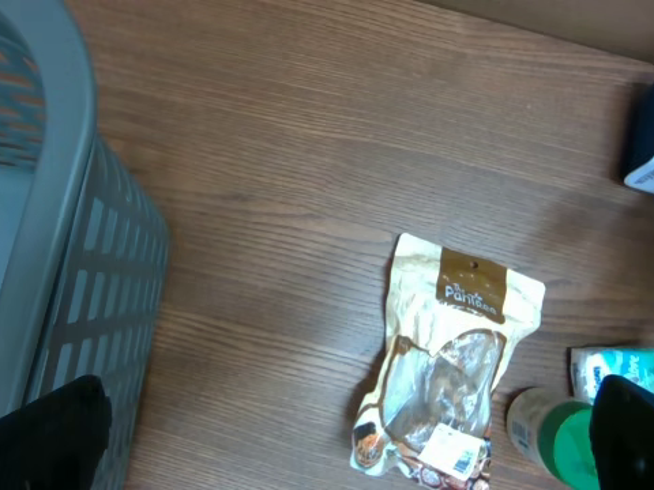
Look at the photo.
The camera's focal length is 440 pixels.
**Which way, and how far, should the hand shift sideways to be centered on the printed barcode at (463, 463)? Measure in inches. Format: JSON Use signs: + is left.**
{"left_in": -4.7}

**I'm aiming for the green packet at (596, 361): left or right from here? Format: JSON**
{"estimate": "right"}

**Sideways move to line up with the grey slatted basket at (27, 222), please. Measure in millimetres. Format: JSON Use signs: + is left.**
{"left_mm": 104}

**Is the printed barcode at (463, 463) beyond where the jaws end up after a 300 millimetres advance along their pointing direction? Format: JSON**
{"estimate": false}

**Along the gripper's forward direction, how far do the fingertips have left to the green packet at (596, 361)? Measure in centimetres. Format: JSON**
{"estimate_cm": 25.0}

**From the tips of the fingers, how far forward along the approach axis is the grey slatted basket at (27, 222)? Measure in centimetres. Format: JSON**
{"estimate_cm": 7.1}

